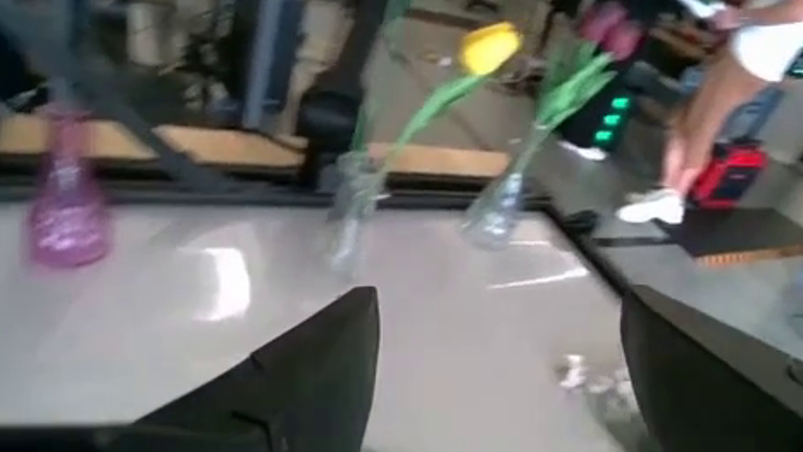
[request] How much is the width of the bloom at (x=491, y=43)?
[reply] ~0.032 meters.
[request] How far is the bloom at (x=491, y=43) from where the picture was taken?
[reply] ~0.445 meters.
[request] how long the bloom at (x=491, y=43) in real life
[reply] ~0.048 meters.
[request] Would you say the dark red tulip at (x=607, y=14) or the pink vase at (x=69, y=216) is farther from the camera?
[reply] The dark red tulip.
